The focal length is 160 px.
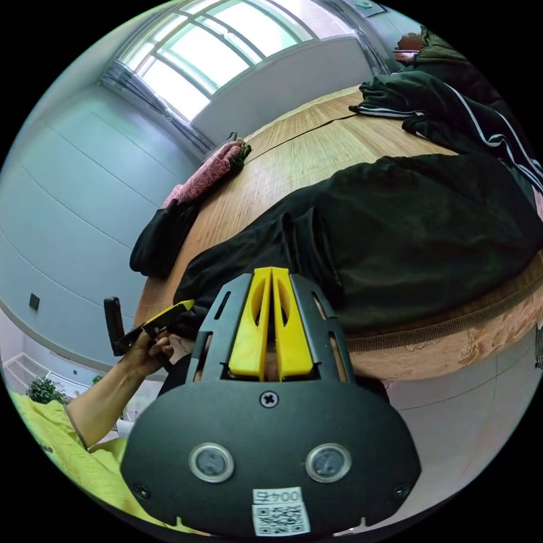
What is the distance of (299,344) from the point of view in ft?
0.219

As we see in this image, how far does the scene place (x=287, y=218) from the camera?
23.7 cm

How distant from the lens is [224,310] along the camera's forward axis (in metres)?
0.083

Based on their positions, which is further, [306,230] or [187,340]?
[187,340]

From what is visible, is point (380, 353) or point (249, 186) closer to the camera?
point (380, 353)

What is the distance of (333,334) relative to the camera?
72 mm

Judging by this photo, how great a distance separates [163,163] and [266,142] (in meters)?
1.632

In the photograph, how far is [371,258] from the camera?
155 millimetres

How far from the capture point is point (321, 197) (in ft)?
0.722

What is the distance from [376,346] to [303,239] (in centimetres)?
15.7

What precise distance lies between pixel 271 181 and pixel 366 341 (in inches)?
18.14

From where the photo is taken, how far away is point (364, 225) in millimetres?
172

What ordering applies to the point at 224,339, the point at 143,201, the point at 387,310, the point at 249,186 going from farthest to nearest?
the point at 143,201 > the point at 249,186 > the point at 387,310 > the point at 224,339

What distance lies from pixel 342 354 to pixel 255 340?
0.040 meters

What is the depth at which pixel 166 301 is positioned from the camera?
511 millimetres

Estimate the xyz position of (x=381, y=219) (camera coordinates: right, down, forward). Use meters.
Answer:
(0.132, -0.064, 0.163)

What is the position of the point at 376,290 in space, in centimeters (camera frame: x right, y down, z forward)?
(10.2, 1.7, 13.7)

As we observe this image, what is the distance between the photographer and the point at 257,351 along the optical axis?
64 mm

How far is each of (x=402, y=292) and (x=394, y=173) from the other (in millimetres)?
174

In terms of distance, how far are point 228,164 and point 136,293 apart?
1.268 meters

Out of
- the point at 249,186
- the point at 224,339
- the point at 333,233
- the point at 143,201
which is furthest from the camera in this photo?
the point at 143,201

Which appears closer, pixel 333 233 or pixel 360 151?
pixel 333 233

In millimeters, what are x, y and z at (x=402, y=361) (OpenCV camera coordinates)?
(142, 95, 122)
